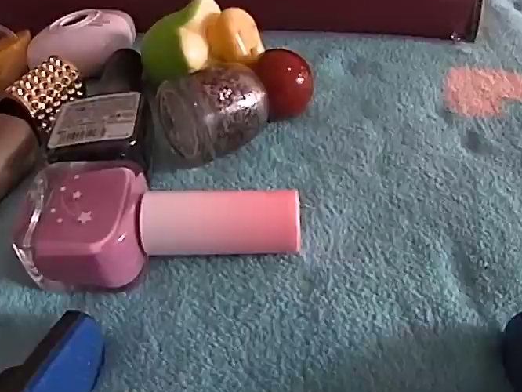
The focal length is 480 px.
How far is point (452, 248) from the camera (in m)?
0.131
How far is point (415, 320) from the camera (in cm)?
11.3
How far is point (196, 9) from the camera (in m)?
0.174
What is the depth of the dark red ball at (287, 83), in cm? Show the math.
Actual size ≈ 2.6 cm
Opposite edges: (275, 47), (298, 116)
Apparent size = √((298 - 275)² + (116 - 47)²) = 73 px
Depth = focal length · actual size / apparent size = 480 · 2.6 / 73 = 17.1 cm
